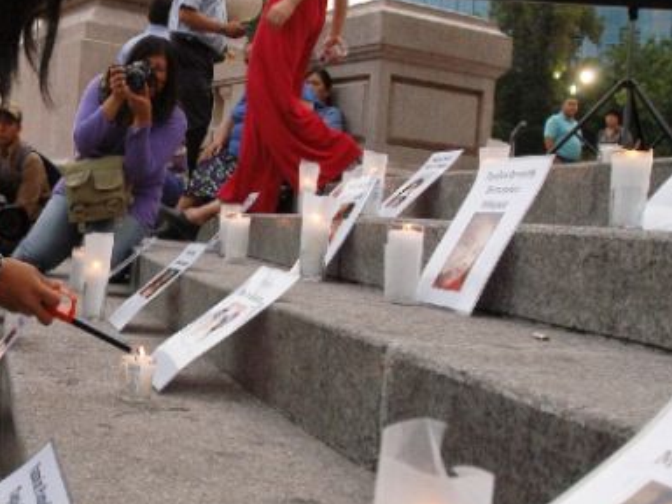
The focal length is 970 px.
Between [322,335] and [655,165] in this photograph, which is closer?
[322,335]

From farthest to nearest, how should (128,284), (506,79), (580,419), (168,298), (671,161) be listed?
(506,79), (128,284), (168,298), (671,161), (580,419)

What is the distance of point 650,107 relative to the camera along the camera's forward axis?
11.8 ft

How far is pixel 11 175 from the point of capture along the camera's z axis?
482cm

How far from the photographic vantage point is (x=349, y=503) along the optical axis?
1475 millimetres

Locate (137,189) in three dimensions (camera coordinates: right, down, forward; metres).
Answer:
(-0.99, -0.31, 4.74)

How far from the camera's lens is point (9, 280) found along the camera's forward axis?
5.83 feet

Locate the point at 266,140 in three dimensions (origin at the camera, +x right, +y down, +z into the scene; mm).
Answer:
(-361, -580, 5036)

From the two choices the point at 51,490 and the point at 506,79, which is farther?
the point at 506,79

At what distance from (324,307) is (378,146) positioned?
458cm

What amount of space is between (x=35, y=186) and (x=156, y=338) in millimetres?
3083

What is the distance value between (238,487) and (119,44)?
6.73m

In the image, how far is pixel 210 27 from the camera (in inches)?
229

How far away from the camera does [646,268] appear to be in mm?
1757

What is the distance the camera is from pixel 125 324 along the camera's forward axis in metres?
3.08

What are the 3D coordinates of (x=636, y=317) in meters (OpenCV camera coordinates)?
(0.53, 0.12, 1.80)

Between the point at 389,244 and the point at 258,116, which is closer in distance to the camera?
the point at 389,244

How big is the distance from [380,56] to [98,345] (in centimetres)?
427

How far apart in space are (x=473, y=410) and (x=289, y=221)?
251 centimetres

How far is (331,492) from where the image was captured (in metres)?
1.52

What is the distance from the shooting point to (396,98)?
674 cm

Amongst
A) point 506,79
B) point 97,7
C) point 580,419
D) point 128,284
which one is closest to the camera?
point 580,419

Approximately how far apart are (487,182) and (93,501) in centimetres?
142
